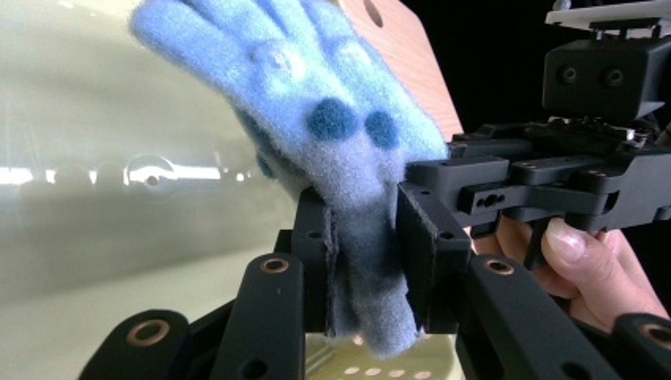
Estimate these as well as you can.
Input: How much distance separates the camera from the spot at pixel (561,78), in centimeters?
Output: 17.2
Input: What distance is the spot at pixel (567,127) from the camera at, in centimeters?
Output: 16.3
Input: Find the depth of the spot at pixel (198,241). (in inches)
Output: 7.3
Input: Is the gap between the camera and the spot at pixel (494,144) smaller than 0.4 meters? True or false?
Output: true
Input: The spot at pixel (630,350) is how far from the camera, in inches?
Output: 2.0
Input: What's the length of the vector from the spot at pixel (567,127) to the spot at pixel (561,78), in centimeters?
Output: 2.8
